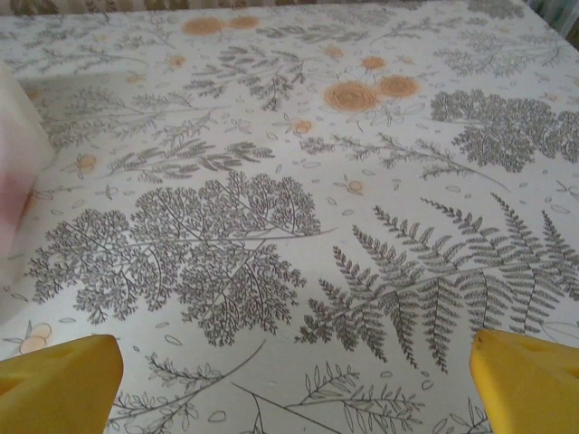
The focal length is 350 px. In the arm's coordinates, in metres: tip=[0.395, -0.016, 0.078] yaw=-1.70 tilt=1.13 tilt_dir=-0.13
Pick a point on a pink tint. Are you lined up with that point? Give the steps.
Pink tint: pixel (14, 172)
Going straight down, the gripper lands at: (298, 405)
Gap right in the image ≈ -0.158 m
Gap up in the image ≈ 0.117 m
Image right, in the arm's axes = (cos(yaw), sin(yaw)) = (cos(-1.70), sin(-1.70)) = (-0.129, -0.992)
Image up, in the arm's axes = (-sin(yaw), cos(yaw)) = (0.992, -0.129)
Move = gap right × image right + gap up × image up = -0.158 × (-0.129, -0.992) + 0.117 × (0.992, -0.129) = (0.136, 0.142) m
Goal = tip + move = (0.395, -0.016) + (0.136, 0.142) = (0.531, 0.126) m
Distance to move = √(0.136² + 0.142²) = 0.197 m
Lined up (within 0.02 m)? 0.197 ≥ 0.02, so no
